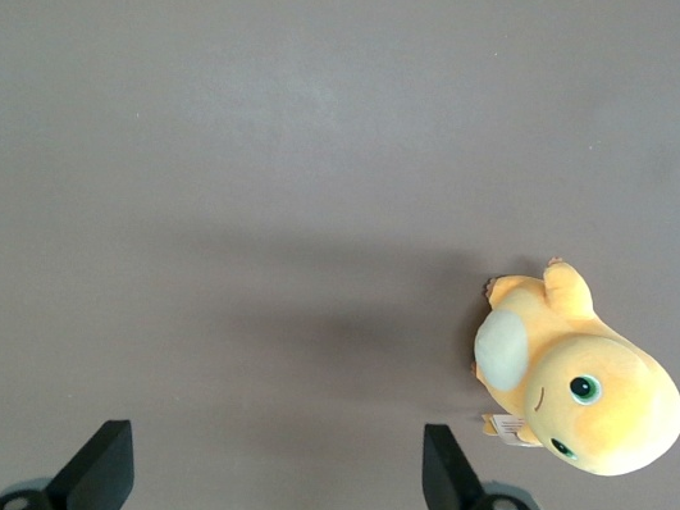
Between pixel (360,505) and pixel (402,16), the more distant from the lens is pixel (360,505).
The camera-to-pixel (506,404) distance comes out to 56.3 centimetres.
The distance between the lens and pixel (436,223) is 58.7 centimetres.
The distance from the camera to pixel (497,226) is 59.1 centimetres.
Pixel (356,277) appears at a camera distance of 59.7 centimetres.
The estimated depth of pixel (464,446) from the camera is 66.8 centimetres.
